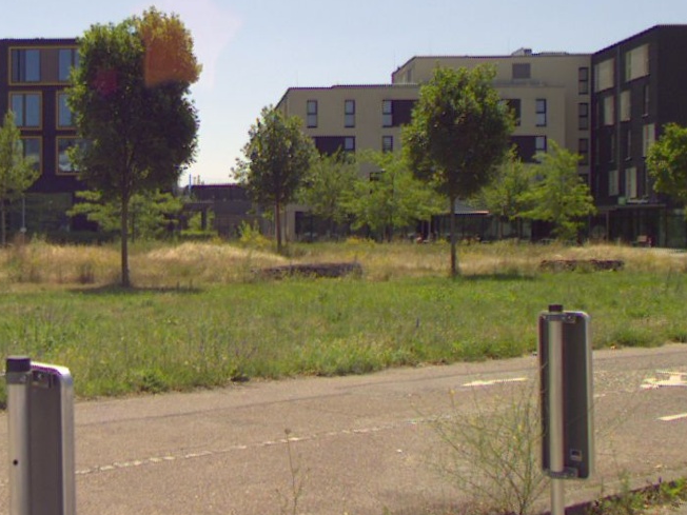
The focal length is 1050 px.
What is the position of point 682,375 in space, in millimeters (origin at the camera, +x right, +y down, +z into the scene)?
(3102, 1072, 11027)

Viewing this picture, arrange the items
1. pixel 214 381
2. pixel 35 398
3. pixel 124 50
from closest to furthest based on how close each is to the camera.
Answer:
pixel 35 398
pixel 214 381
pixel 124 50

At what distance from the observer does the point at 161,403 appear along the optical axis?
8206 millimetres

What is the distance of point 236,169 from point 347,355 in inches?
1459

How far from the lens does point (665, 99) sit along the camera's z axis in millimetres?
85050

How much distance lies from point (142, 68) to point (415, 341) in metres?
17.2

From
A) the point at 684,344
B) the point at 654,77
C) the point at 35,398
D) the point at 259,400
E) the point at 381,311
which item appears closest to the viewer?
the point at 35,398

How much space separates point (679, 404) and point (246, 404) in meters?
3.56

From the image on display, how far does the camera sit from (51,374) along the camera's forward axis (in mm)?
8183

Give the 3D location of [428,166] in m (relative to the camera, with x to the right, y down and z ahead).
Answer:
(2.50, -2.77, 34.64)

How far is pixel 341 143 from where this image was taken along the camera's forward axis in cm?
7669

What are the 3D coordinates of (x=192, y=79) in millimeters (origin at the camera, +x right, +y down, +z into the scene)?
(-4000, -4541, 27557)

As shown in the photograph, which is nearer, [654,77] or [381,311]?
[381,311]

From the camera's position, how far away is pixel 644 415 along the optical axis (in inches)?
345

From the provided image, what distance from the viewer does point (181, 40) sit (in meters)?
27.0

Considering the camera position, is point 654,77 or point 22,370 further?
point 654,77

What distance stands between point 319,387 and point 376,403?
842 millimetres

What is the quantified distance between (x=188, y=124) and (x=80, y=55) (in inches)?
135

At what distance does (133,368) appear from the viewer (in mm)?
8932

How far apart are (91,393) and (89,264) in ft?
67.0

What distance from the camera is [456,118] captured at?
33.6 m

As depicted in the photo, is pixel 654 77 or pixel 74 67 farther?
pixel 654 77

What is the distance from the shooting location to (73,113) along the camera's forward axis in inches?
1035
